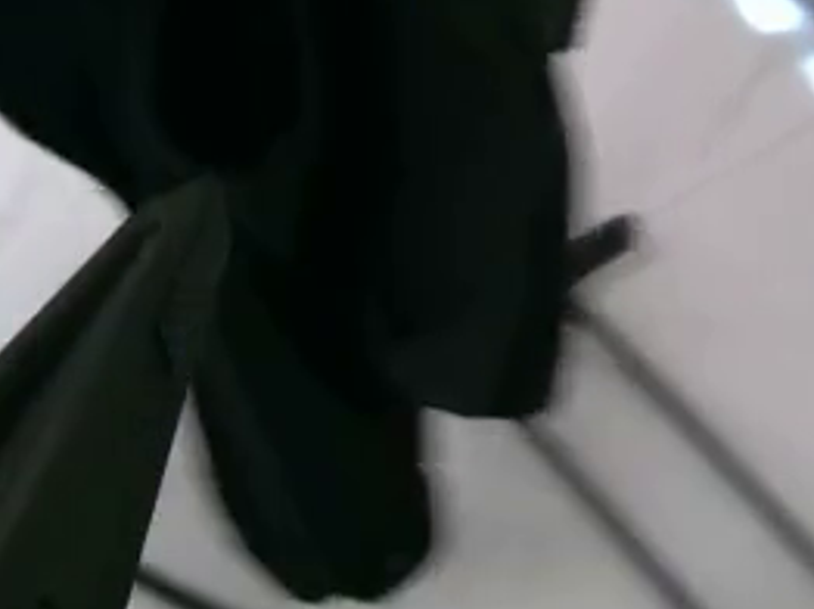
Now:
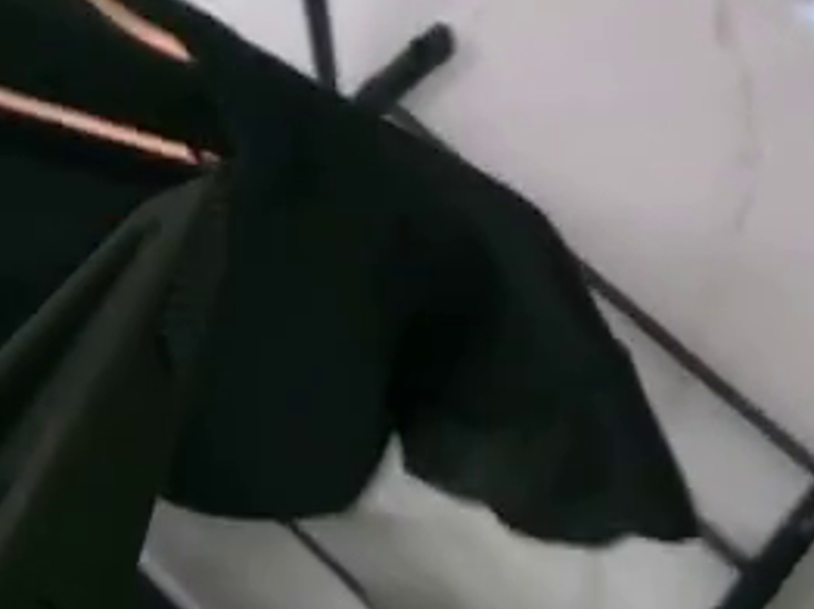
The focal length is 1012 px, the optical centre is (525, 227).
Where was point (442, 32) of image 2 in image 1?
[627, 223]
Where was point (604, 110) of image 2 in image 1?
[788, 326]
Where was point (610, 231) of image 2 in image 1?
[788, 459]
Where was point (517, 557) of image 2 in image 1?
out of view
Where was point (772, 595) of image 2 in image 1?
out of view
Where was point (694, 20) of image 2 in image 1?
out of view
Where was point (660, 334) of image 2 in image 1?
out of view
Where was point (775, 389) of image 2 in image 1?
out of view
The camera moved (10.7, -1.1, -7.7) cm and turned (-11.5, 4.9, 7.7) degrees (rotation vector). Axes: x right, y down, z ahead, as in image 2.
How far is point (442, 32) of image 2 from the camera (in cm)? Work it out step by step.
In image 1: (627, 223)
Lens distortion: small
Corrected for the turn = (627, 223) rotated by (11.5, -4.9, -7.7) degrees = (526, 10)
Disparity in x = 526 - 442 = 84 px
Pixels from centre = 526 - 525 = 1 px
Depth = (focal length * move right - pixels from centre * move ahead) / disparity = (1012 * 10.7 - 1 * (-7.7)) / 84 = (10828.4 - (-7.7)) / 84 = 10836.1 / 84 = 129.0 cm
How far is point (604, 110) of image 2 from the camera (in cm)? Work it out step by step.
In image 1: (788, 326)
Lens distortion: small
Corrected for the turn = (788, 326) rotated by (11.5, -4.9, -7.7) degrees = (695, 93)
Disparity in x = 695 - 604 = 91 px
Pixels from centre = 695 - 525 = 170 px
Depth = (focal length * move right - pixels from centre * move ahead) / disparity = (1012 * 10.7 - 170 * (-7.7)) / 91 = (10828.4 - (-1309)) / 91 = 12137.4 / 91 = 133.4 cm
